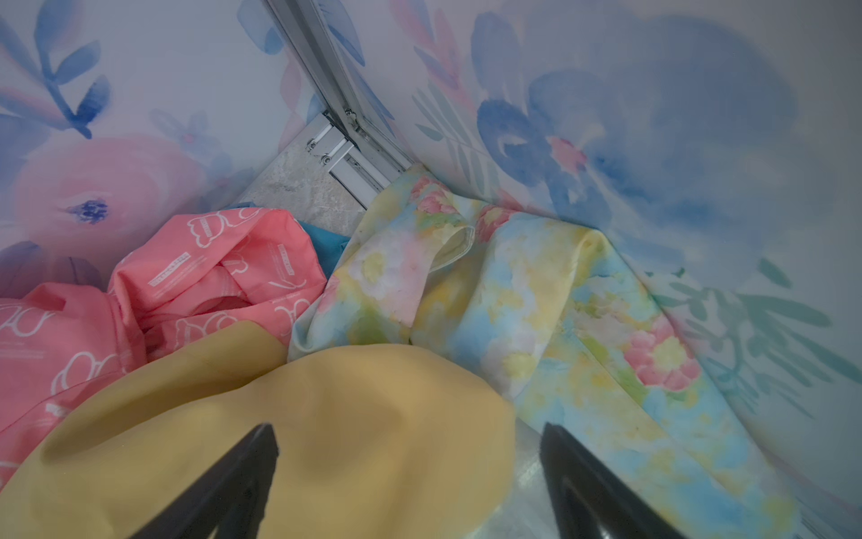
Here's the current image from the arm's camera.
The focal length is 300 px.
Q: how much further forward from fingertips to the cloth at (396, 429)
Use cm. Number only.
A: 6.0
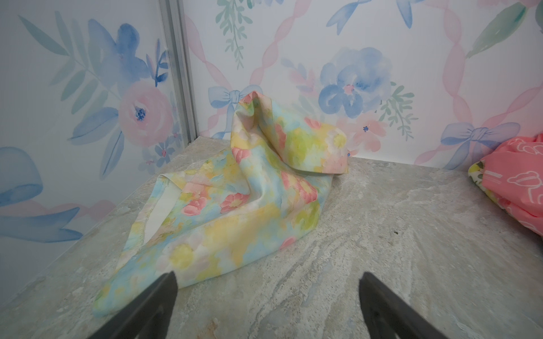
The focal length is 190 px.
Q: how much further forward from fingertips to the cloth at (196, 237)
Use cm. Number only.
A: 7.8
